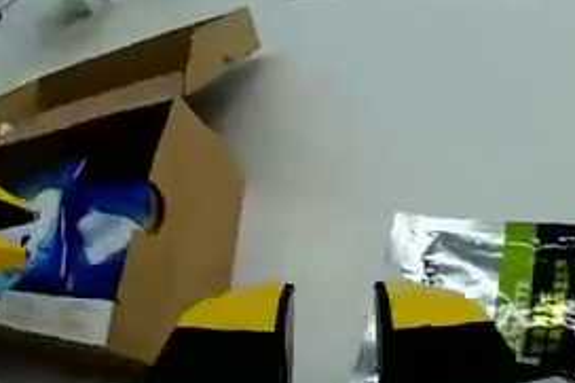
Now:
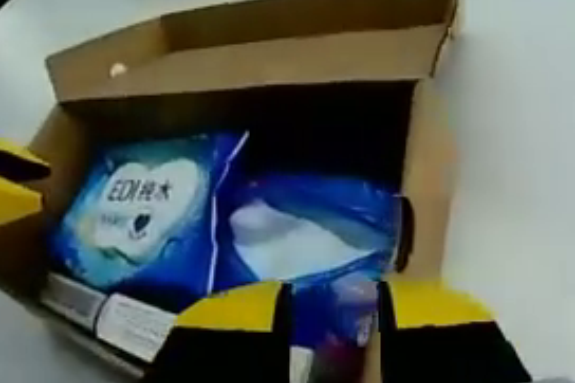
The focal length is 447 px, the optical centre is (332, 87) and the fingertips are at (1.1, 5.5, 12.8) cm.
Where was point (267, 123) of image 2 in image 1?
[96, 150]
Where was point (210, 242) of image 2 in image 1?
[61, 243]
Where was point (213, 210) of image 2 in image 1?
[63, 219]
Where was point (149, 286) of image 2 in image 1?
[28, 283]
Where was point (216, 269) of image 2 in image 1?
[67, 263]
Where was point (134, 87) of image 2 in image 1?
[12, 137]
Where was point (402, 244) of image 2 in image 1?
[155, 221]
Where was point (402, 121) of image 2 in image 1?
[160, 131]
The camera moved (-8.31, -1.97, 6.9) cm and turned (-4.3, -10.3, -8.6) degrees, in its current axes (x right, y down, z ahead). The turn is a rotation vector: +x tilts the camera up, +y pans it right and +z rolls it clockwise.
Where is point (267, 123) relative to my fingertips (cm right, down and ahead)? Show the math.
Match in image 1: (96, 150)
Lens distortion: too large to triangulate
Estimated depth ≈ 24.9 cm
Right of the camera = (x − centre x) × depth ÷ focal length = (267 − 332) × 24.9 ÷ 447 = -3.6 cm
Down from the camera = (y − centre y) × depth ÷ focal length = (123 − 87) × 24.9 ÷ 447 = 2.0 cm
From the fingertips = (right, down, depth) − fingertips = (-3.6, 2.0, 24.9) − (1.1, 5.5, 12.8) = (-4.7, -3.5, 12.1) cm
Would the fingertips close on that exact spot? no
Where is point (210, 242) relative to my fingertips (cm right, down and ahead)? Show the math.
Match in image 1: (61, 243)
Lens distortion: too large to triangulate
Estimated depth ≈ 21.7 cm
Right of the camera ≈ -6.3 cm
Down from the camera ≈ 8.1 cm
From the fingertips = (right, down, depth) − fingertips = (-6.3, 8.1, 21.7) − (1.1, 5.5, 12.8) = (-7.4, 2.6, 8.9) cm
Would the fingertips close on that exact spot? no
